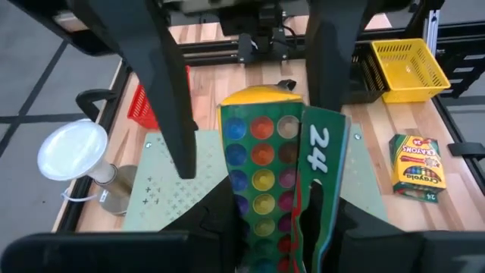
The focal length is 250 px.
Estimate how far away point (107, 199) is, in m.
0.443
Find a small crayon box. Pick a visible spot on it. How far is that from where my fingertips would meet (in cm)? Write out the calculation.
Where the fingertips would meet: at (266, 181), depth ≈ 11.0 cm
Small crayon box: at (418, 173), depth ≈ 41.7 cm
Ahead = object depth - fingertip depth = 41.7 - 11.0 = 30.7 cm
Right of the fingertips ≈ 28.9 cm
Down from the fingertips ≈ 4.0 cm
Distance = √(ahead² + right² + down²) = √(30.7² + 28.9² + 4.0²) = 42.4 cm
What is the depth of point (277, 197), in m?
0.079
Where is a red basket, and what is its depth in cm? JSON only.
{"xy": [140, 113], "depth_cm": 54.4}
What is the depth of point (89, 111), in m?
0.607
